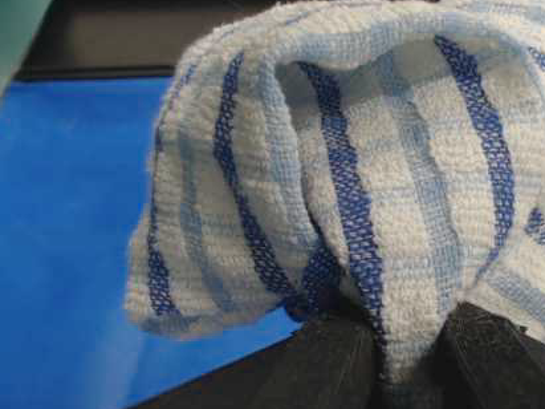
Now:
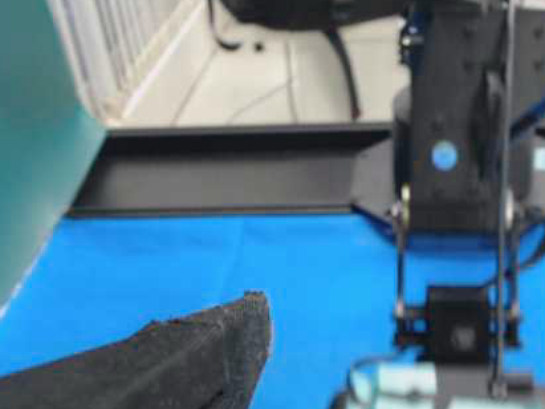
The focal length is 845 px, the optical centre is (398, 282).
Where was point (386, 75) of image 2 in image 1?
out of view
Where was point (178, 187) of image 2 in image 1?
[145, 40]
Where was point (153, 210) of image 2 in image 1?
[116, 69]
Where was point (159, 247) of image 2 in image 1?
[125, 113]
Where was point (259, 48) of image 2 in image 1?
out of view
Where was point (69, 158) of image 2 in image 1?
[17, 9]
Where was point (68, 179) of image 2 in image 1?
[17, 34]
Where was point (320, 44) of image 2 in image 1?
out of view
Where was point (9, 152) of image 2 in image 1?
out of view
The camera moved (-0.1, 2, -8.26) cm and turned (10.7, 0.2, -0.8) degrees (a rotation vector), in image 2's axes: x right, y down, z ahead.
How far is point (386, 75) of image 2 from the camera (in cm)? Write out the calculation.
In image 1: out of view, so can't triangulate
Estimated depth ≈ 143.0 cm
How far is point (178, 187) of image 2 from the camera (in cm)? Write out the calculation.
In image 1: (145, 40)
Lens distortion: small
Without the rotation = (145, 40) rotated by (-10.7, -0.2, 0.8) degrees = (153, 200)
Disparity in x = 153 - 178 = -25 px
Pixels from centre = 153 - 398 = -245 px
Depth = (focal length · move right - pixels from centre · move ahead) / disparity = (845 · (-0.1) - (-245) · (-8.26)) / (-25) = (-84.5 - 2023.7) / (-25) = -2108.2 / (-25) = 84.3 cm
